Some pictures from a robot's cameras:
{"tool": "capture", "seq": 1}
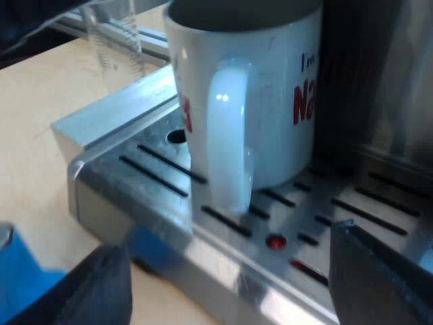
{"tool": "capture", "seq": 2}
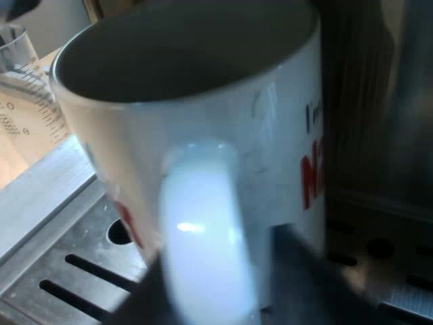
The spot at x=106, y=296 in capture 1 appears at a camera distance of nine centimetres.
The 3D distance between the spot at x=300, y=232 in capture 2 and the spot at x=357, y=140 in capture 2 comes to five centimetres.
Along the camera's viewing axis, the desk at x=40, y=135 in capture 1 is forty-two centimetres out.
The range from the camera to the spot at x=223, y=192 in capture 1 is nineteen centimetres.
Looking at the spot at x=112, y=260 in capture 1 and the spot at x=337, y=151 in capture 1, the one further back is the spot at x=337, y=151 in capture 1.
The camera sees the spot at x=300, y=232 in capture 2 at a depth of fourteen centimetres.
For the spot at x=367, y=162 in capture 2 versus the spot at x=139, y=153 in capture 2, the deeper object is the spot at x=367, y=162 in capture 2.
